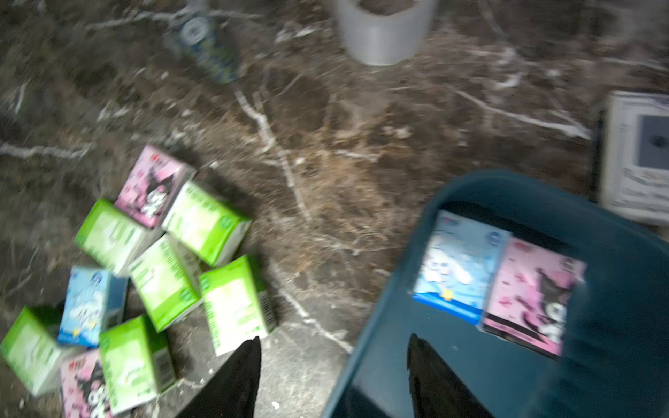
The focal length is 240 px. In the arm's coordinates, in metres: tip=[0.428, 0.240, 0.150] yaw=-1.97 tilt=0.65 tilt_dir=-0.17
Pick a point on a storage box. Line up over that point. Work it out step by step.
Storage box: pixel (507, 180)
Going straight down, the gripper lands at: (355, 295)
Error right in the picture: about 0.106 m
Error up in the picture: about 0.083 m
Picture right, in the arm's axes = (cos(yaw), sin(yaw)) = (cos(-1.97), sin(-1.97)) = (-0.389, -0.921)
Picture up, in the arm's axes = (-sin(yaw), cos(yaw)) = (0.921, -0.389)
Move = error right * picture right + error up * picture up = 0.106 * (-0.389, -0.921) + 0.083 * (0.921, -0.389) = (0.035, -0.130) m
Target = tip + move = (0.428, 0.240) + (0.035, -0.130) = (0.463, 0.110) m
Distance to move = sqrt(0.035^2 + (-0.130)^2) = 0.135 m
Lined up already (within 0.02 m)? 0.135 >= 0.02, so no
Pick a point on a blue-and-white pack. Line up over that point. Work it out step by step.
Blue-and-white pack: pixel (459, 268)
Going straight down, the gripper lands at: (355, 295)
Error right in the picture: about 0.085 m
Error up in the picture: about 0.027 m
Picture right, in the arm's axes = (cos(yaw), sin(yaw)) = (cos(-1.97), sin(-1.97)) = (-0.389, -0.921)
Picture up, in the arm's axes = (-sin(yaw), cos(yaw)) = (0.921, -0.389)
Move = error right * picture right + error up * picture up = 0.085 * (-0.389, -0.921) + 0.027 * (0.921, -0.389) = (-0.008, -0.089) m
Target = tip + move = (0.428, 0.240) + (-0.008, -0.089) = (0.420, 0.151) m
Distance to move = sqrt((-0.008)^2 + (-0.089)^2) = 0.089 m
Lined up already (within 0.02 m)? 0.089 >= 0.02, so no
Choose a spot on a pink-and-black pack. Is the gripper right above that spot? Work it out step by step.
Pink-and-black pack: pixel (532, 296)
Going straight down, the gripper lands at: (355, 295)
Error right in the picture: about 0.135 m
Error up in the picture: about 0.008 m
Picture right, in the arm's axes = (cos(yaw), sin(yaw)) = (cos(-1.97), sin(-1.97)) = (-0.389, -0.921)
Picture up, in the arm's axes = (-sin(yaw), cos(yaw)) = (0.921, -0.389)
Move = error right * picture right + error up * picture up = 0.135 * (-0.389, -0.921) + 0.008 * (0.921, -0.389) = (-0.045, -0.127) m
Target = tip + move = (0.428, 0.240) + (-0.045, -0.127) = (0.383, 0.113) m
Distance to move = sqrt((-0.045)^2 + (-0.127)^2) = 0.135 m
Lined up (within 0.02 m)? 0.135 >= 0.02, so no
